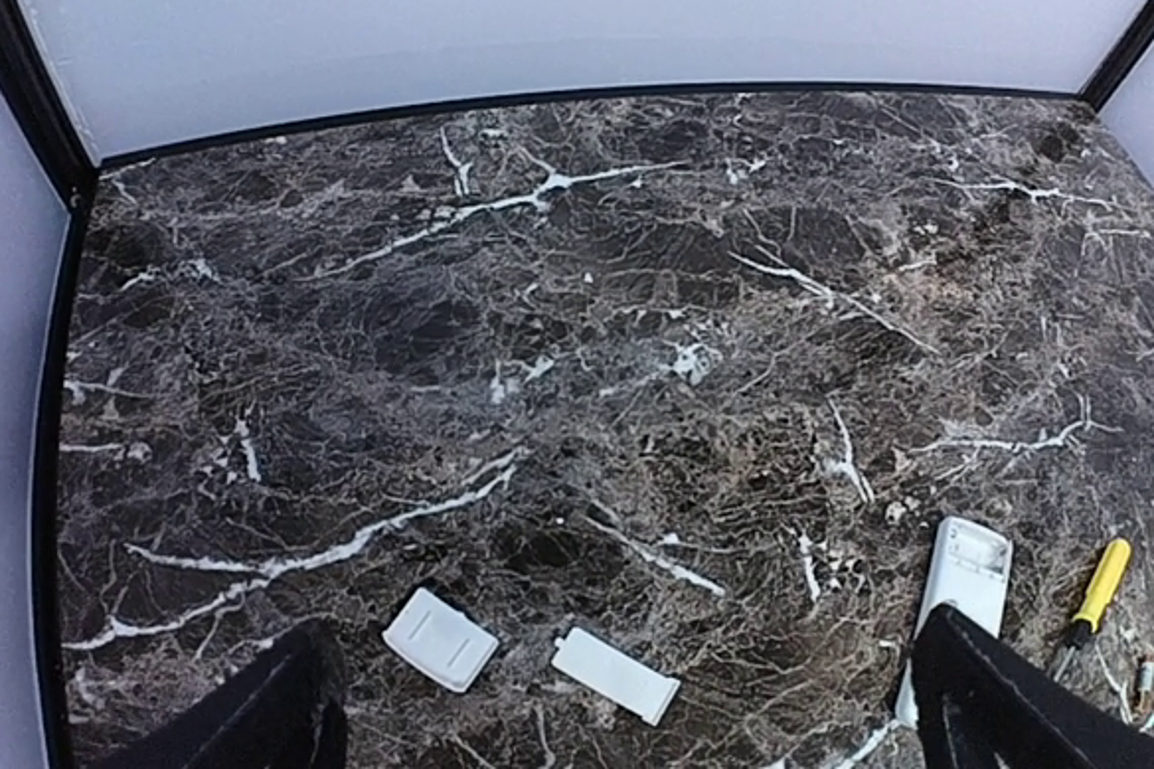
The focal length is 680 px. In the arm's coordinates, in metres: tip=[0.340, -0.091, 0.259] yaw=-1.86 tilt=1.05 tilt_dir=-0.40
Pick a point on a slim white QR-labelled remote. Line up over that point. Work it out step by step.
Slim white QR-labelled remote: at (969, 576)
Where the gripper would land: (532, 701)
Error right in the picture ≈ 0.252 m
Error up in the picture ≈ 0.055 m
Picture right, in the arm's axes = (cos(yaw), sin(yaw)) = (cos(-1.86), sin(-1.86)) = (-0.285, -0.958)
Picture up, in the arm's axes = (-sin(yaw), cos(yaw)) = (0.958, -0.285)
Move = error right * picture right + error up * picture up = 0.252 * (-0.285, -0.958) + 0.055 * (0.958, -0.285) = (-0.019, -0.257) m
New position = tip + move = (0.340, -0.091) + (-0.019, -0.257) = (0.321, -0.348) m
Length of the move = sqrt((-0.019)^2 + (-0.257)^2) = 0.258 m
Lined up already (within 0.02 m)? 0.258 >= 0.02, so no
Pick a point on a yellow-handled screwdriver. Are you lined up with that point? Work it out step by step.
Yellow-handled screwdriver: at (1109, 574)
Where the gripper would land: (532, 701)
Error right in the picture ≈ 0.384 m
Error up in the picture ≈ 0.041 m
Picture right, in the arm's axes = (cos(yaw), sin(yaw)) = (cos(-1.86), sin(-1.86)) = (-0.285, -0.958)
Picture up, in the arm's axes = (-sin(yaw), cos(yaw)) = (0.958, -0.285)
Move = error right * picture right + error up * picture up = 0.384 * (-0.285, -0.958) + 0.041 * (0.958, -0.285) = (-0.070, -0.380) m
New position = tip + move = (0.340, -0.091) + (-0.070, -0.380) = (0.270, -0.471) m
Length of the move = sqrt((-0.070)^2 + (-0.380)^2) = 0.386 m
Lined up (within 0.02 m)? 0.386 >= 0.02, so no
